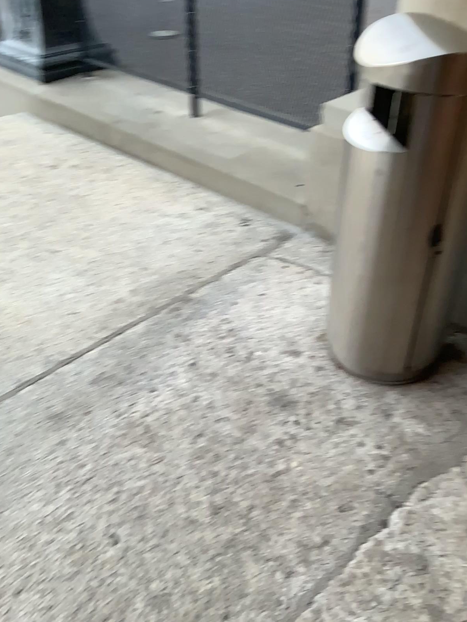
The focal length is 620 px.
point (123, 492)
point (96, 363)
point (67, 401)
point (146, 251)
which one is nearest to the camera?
point (123, 492)

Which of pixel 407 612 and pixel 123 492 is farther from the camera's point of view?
pixel 123 492

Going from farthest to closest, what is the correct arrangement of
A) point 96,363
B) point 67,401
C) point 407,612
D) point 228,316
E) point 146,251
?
1. point 146,251
2. point 228,316
3. point 96,363
4. point 67,401
5. point 407,612

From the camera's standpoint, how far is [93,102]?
3987 millimetres

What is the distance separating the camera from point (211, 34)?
11.1ft

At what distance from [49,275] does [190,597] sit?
1557 millimetres

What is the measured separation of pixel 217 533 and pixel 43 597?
0.44 metres

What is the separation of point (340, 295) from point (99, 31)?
9.89ft

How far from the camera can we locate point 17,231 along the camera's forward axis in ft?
9.61

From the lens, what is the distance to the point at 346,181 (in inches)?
75.5

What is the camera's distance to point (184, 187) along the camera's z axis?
3.28 meters

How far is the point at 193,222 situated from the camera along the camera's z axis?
9.72 ft

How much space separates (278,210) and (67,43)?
2.28 m

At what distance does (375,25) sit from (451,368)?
1.12 metres

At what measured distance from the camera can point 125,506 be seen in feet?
5.48

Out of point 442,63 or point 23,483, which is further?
point 23,483

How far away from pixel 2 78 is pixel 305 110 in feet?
8.30

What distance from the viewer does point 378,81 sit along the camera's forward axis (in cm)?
159

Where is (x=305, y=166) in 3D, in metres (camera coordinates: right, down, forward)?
(0.34, -0.68, 2.91)

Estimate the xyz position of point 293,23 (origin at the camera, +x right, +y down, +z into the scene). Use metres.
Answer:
(0.29, -1.37, 2.95)

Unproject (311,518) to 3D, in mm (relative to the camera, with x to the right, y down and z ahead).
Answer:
(204, 546, 1636)

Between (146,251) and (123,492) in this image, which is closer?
(123,492)

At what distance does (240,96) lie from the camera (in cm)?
339
